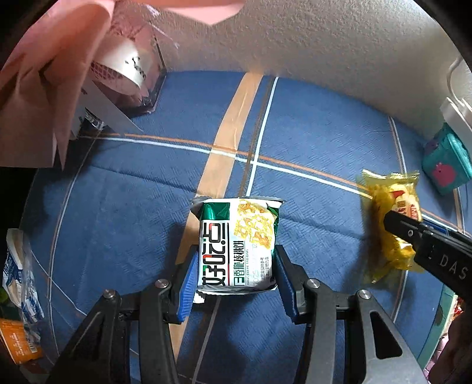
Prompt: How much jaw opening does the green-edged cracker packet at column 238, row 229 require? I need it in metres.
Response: About 0.040 metres across.

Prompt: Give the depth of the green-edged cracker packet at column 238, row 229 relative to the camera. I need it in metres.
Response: The green-edged cracker packet at column 238, row 229 sits about 0.096 metres away.

